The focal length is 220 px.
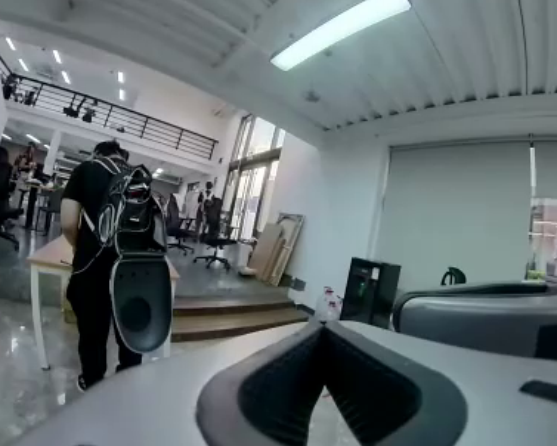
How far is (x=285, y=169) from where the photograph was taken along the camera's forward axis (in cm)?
427.3

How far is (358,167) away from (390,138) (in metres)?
0.609

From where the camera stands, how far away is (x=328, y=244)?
3.163m

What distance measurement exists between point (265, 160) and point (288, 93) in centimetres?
293.7

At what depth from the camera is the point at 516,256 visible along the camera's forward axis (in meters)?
1.419

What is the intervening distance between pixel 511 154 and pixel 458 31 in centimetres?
145.2

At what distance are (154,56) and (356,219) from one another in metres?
3.079

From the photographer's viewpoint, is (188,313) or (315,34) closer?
(315,34)

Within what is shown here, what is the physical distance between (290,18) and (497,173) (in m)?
2.537

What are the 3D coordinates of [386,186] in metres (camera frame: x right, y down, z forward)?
(1.422, -0.484, 2.703)

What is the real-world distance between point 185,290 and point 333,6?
3251 mm

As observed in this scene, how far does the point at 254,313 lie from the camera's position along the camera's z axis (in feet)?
8.946

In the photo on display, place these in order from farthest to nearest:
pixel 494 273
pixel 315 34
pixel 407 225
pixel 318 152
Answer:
pixel 318 152 > pixel 407 225 > pixel 494 273 > pixel 315 34

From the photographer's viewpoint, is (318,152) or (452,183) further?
(318,152)

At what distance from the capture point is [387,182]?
270.0 cm

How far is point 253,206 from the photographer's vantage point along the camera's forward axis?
18.428 feet

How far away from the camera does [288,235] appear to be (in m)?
3.758

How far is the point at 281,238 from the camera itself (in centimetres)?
383.1

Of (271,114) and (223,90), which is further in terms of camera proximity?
(271,114)

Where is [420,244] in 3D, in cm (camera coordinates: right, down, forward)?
(163.3, 26.7, 225.3)

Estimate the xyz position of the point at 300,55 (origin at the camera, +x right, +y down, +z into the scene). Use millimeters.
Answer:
(126, -1301, 1474)

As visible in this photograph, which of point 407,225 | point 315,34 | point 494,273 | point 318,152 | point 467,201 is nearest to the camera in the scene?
point 315,34

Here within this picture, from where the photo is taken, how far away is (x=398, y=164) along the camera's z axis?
260.4 centimetres
